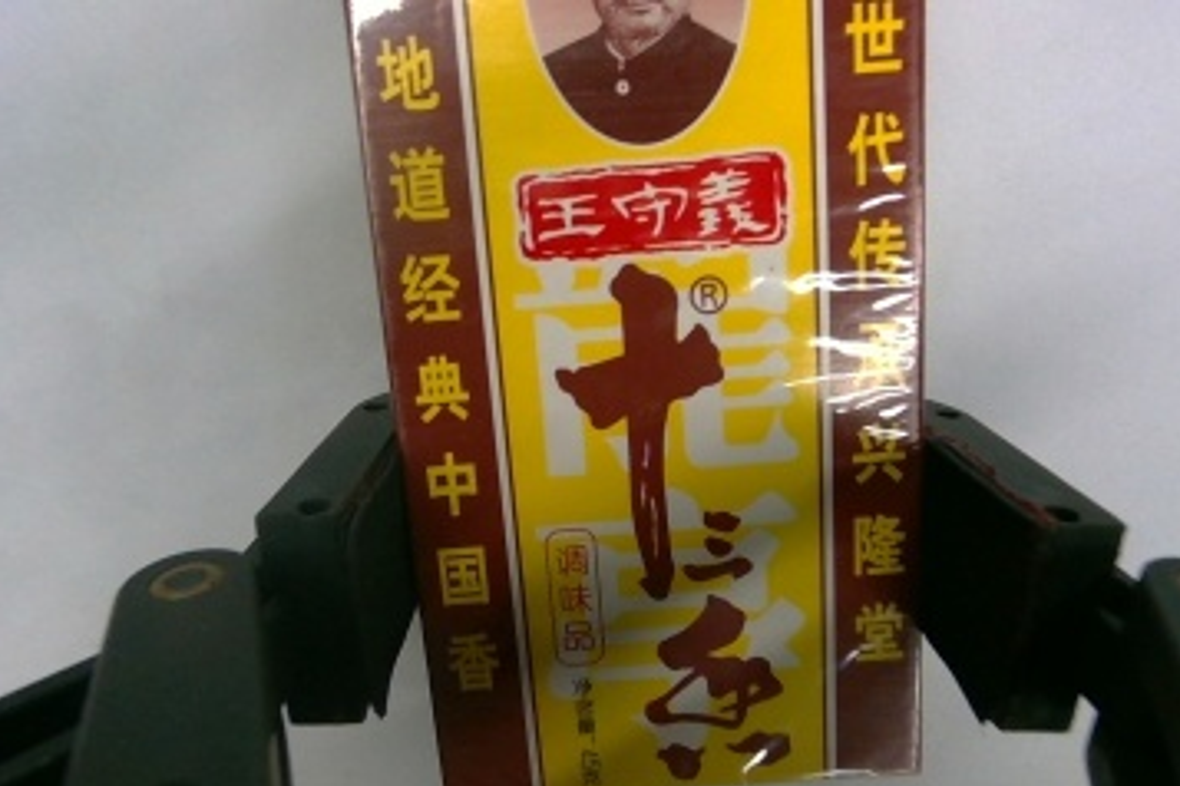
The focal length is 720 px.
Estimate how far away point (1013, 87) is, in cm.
9.7
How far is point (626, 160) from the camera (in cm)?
6.8
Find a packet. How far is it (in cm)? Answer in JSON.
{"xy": [646, 206], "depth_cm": 6.9}
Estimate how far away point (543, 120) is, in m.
0.068
